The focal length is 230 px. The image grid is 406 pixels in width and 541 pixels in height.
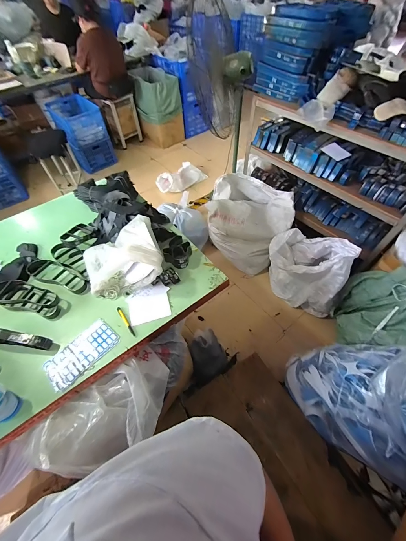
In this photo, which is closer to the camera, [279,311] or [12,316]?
[12,316]

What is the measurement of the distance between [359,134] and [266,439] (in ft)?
4.992

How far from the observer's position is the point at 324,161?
1297 millimetres

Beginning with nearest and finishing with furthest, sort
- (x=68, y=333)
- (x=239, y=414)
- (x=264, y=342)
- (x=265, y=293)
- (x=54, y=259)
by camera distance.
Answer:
(x=68, y=333) < (x=54, y=259) < (x=239, y=414) < (x=264, y=342) < (x=265, y=293)

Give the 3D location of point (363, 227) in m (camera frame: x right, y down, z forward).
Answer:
(0.966, -0.261, 1.396)

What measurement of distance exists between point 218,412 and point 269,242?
1070 mm

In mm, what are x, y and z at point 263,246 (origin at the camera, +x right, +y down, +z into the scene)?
(423, -166, 1616)

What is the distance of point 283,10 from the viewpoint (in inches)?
44.57

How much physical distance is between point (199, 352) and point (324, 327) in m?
0.875

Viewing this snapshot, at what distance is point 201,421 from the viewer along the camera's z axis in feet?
1.041

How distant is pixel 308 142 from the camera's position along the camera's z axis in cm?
136.6

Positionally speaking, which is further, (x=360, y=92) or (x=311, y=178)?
(x=311, y=178)

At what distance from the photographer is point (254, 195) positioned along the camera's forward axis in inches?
67.86

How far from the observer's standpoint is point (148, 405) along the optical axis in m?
0.770

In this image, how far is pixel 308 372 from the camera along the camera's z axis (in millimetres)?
1181

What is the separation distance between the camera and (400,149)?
100.6cm

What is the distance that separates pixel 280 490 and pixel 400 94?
1.822m

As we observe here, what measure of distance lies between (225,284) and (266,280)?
94.8 cm

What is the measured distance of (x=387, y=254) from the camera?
1.205m

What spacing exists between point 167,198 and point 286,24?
149.0cm

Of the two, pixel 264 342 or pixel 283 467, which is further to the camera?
pixel 264 342

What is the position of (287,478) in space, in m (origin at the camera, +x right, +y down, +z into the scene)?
(0.373, 0.917, 1.022)

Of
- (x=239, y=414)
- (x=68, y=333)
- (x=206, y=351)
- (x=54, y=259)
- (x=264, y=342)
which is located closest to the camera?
(x=68, y=333)
